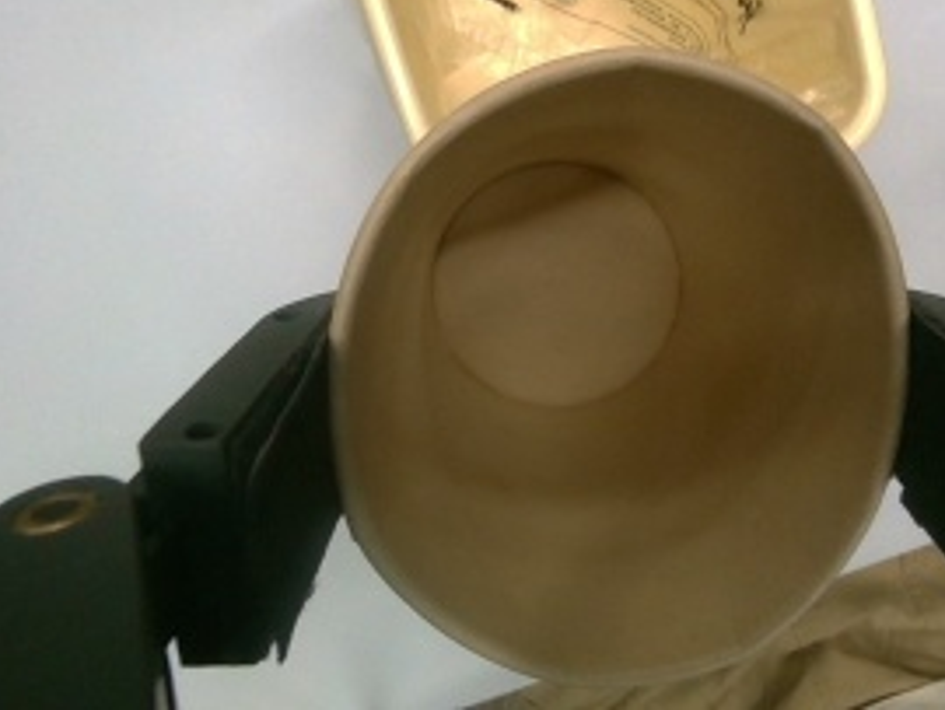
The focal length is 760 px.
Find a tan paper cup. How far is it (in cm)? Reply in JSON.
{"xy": [621, 327], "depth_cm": 16.2}
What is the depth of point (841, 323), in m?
0.099
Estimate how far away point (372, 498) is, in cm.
8.7
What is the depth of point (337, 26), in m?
0.362
